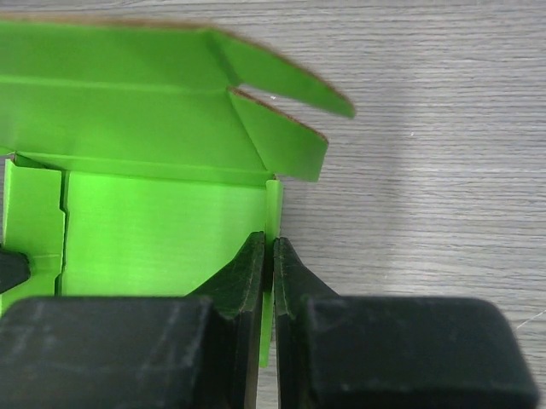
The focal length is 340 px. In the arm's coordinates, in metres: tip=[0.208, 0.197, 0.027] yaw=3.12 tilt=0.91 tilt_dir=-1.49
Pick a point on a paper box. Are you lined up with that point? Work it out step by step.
Paper box: at (145, 162)
Going straight down, the gripper lands at: (268, 244)
Offset right in the image ≈ -0.055 m
Offset up in the image ≈ 0.036 m
Image right, in the arm's axes = (cos(yaw), sin(yaw)) = (cos(3.12), sin(3.12)) = (-1.000, 0.022)
Image up, in the arm's axes = (-sin(yaw), cos(yaw)) = (-0.022, -1.000)
Move = offset right · image right + offset up · image up = -0.055 · (-1.000, 0.022) + 0.036 · (-0.022, -1.000) = (0.054, -0.037) m
Goal = tip + move = (0.208, 0.197) + (0.054, -0.037) = (0.262, 0.160) m
Distance to move = √(0.054² + (-0.037)²) = 0.065 m
Lined up (within 0.02 m)? 0.065 ≥ 0.02, so no
